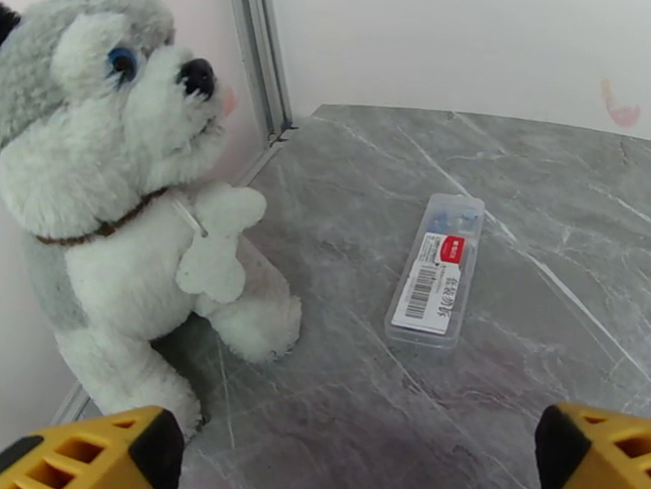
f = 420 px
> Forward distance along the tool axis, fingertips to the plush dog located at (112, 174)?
~6 cm
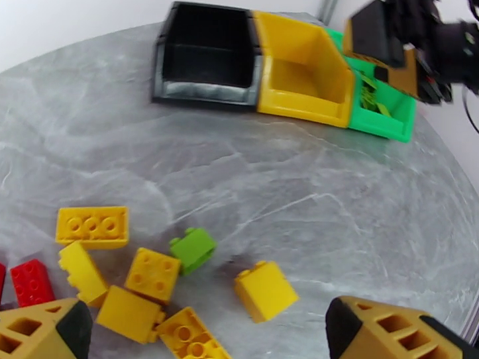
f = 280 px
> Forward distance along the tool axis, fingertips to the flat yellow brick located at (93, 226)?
~12 cm
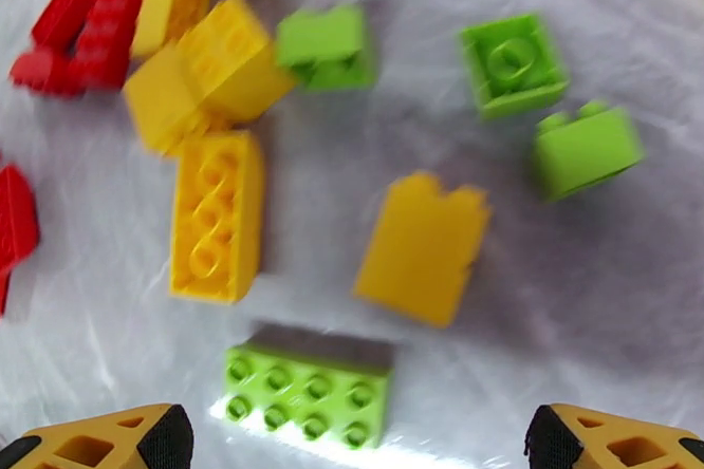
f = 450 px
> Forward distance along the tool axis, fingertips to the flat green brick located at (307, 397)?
~5 cm
